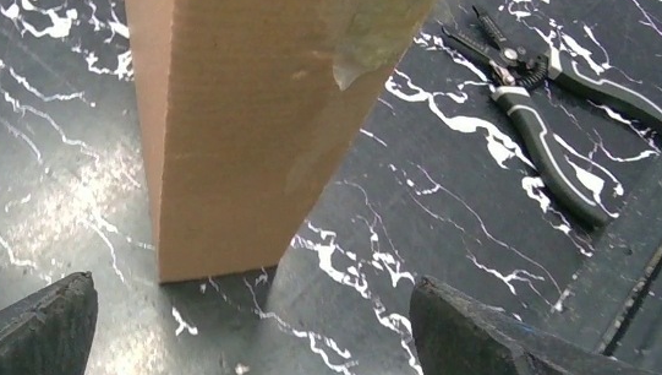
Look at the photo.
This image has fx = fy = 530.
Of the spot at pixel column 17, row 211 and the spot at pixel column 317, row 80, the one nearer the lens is the spot at pixel column 317, row 80.
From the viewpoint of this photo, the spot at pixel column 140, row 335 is 230 millimetres away.
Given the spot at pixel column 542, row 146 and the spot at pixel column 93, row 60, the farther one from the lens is the spot at pixel column 542, row 146.
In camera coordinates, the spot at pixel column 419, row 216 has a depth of 307 millimetres.
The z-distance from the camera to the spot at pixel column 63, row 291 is 120 millimetres.
